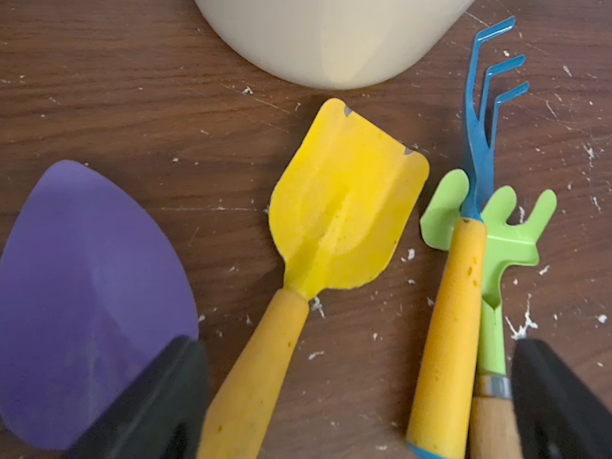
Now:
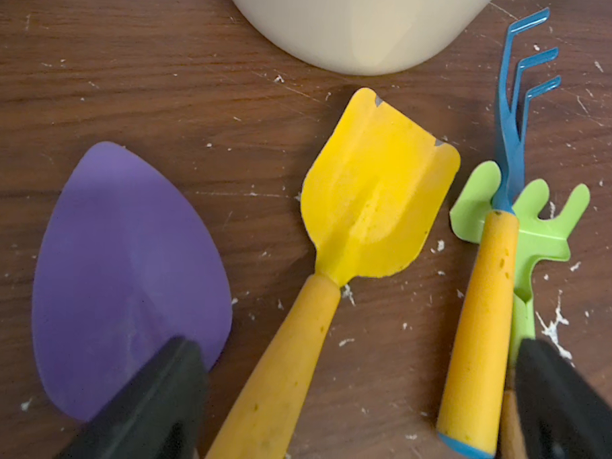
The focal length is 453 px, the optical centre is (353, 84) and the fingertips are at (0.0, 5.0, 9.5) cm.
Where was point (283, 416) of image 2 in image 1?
[248, 436]
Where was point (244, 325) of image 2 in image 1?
[211, 342]
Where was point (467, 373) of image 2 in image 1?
[435, 381]
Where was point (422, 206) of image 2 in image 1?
[392, 215]
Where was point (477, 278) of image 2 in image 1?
[445, 287]
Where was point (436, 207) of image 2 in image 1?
[405, 216]
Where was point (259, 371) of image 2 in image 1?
[224, 390]
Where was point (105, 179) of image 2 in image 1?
[66, 198]
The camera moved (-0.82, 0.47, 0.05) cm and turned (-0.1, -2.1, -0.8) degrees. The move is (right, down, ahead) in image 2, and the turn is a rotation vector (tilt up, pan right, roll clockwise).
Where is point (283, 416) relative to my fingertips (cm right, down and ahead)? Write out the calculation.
Match in image 1: (248, 436)
Lens distortion: small
With the camera's turn undone = (248, 436) rotated by (0.1, 2.1, 0.8) degrees = (261, 431)
Parallax in x = 261 - 283 = -22 px
Pixels from centre = 261 - 353 = -92 px
Depth = (focal length × move right - pixels from centre × move ahead) / parallax = (453 × (-0.82) - (-92) × 0.05) / (-22) = (-371.46 - (-4.6)) / (-22) = -366.86 / (-22) = 16.7 cm
Right of the camera ≈ -2.6 cm
Down from the camera ≈ 11.5 cm
From the fingertips = (right, down, depth) - fingertips = (-2.6, 11.5, 16.7) - (0.0, 5.0, 9.5) = (-2.6, 6.5, 7.2) cm
Would the fingertips close on that exact spot? no
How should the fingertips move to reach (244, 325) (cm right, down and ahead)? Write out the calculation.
Match in image 1: (211, 342)
Lens distortion: small
With the camera's turn undone = (211, 342) rotated by (0.1, 2.1, 0.8) degrees = (226, 336)
Parallax in x = 226 - 244 = -18 px
Pixels from centre = 226 - 353 = -127 px
Depth = (focal length × move right - pixels from centre × move ahead) / parallax = (453 × (-0.82) - (-127) × 0.05) / (-18) = (-371.46 - (-6.35)) / (-18) = -365.11 / (-18) = 20.3 cm
Right of the camera ≈ -4.9 cm
Down from the camera ≈ 10.0 cm
From the fingertips = (right, down, depth) - fingertips = (-4.9, 10.0, 20.3) - (0.0, 5.0, 9.5) = (-4.9, 5.0, 10.8) cm
Would the fingertips close on that exact spot? no
